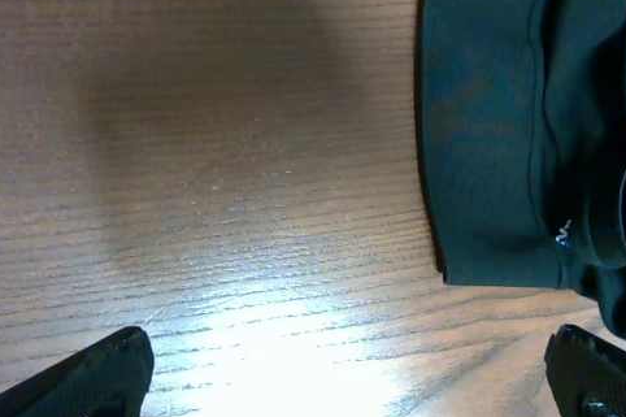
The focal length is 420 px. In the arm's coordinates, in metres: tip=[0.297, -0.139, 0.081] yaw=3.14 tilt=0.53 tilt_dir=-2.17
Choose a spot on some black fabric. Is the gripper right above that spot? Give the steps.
Black fabric: at (591, 109)
Spot straight below the gripper: (283, 272)
Error right in the image ≈ 0.148 m
Error up in the image ≈ 0.076 m
Image right, in the arm's axes = (cos(yaw), sin(yaw)) = (cos(3.14), sin(3.14)) = (-1.000, 0.002)
Image up, in the arm's axes = (-sin(yaw), cos(yaw)) = (-0.002, -1.000)
Move = error right × image right + error up × image up = 0.148 × (-1.000, 0.002) + 0.076 × (-0.002, -1.000) = (-0.148, -0.076) m
New position = tip + move = (0.297, -0.139) + (-0.148, -0.076) = (0.149, -0.215) m
Distance to move = √((-0.148)² + (-0.076)²) = 0.166 m
Lined up (within 0.02 m)? 0.166 ≥ 0.02, so no
